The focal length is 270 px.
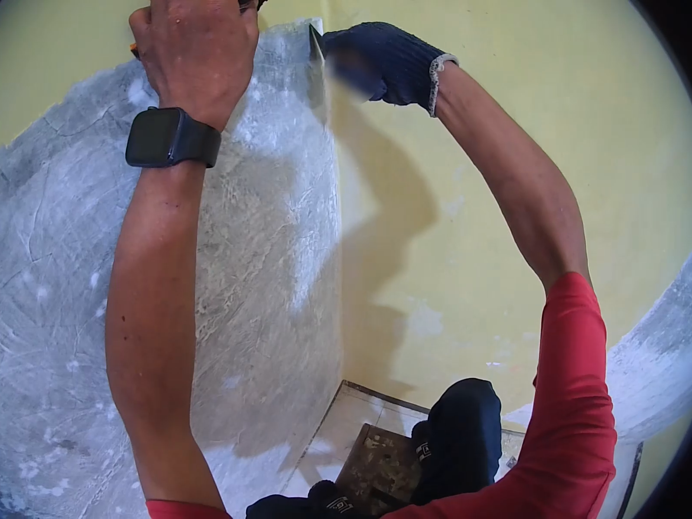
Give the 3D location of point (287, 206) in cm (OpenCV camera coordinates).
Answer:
(-8.6, -7.9, 38.1)

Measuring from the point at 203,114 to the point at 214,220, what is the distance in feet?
0.459

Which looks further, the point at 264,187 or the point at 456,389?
the point at 456,389

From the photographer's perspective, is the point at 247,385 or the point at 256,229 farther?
the point at 247,385

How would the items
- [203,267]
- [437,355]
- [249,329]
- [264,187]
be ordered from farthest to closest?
[437,355] > [249,329] > [264,187] > [203,267]

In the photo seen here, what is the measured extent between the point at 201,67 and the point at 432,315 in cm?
74.6

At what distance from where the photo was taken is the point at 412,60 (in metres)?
0.175

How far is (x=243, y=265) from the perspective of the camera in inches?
12.46

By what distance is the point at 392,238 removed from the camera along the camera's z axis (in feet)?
1.970

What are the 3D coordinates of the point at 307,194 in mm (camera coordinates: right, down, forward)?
(-64, -108, 432)

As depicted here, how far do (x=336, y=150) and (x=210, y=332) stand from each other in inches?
15.46

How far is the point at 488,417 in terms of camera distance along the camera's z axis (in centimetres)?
32.2

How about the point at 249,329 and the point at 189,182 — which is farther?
the point at 249,329

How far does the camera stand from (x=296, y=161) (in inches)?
14.42

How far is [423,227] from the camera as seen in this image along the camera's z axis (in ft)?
1.772

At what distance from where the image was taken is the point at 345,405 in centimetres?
143.2

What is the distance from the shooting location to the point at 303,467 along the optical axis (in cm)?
111.8

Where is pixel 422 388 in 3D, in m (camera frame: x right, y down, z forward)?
(0.351, 0.566, 1.044)

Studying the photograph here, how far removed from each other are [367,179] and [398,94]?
0.998 feet

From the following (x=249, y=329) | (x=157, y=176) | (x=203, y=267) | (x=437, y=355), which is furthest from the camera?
(x=437, y=355)

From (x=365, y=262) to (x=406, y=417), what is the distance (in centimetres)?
110.1

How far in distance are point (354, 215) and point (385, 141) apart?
0.667 ft

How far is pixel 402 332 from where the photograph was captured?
2.763 ft
